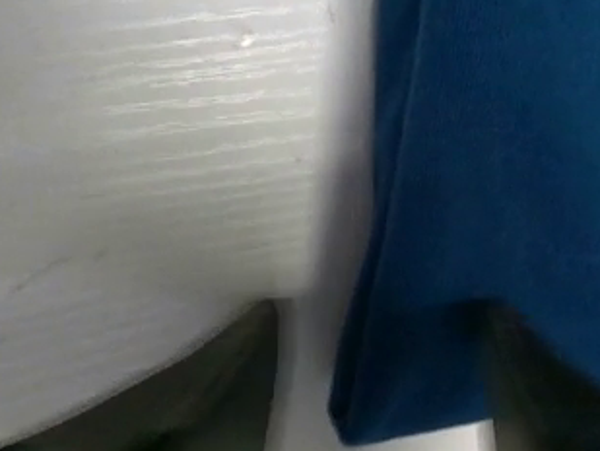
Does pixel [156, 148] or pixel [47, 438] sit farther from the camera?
pixel [156, 148]
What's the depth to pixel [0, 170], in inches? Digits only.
5.0
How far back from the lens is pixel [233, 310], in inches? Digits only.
5.9
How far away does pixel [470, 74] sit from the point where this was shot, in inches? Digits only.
5.6
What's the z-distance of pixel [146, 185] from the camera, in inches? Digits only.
5.4
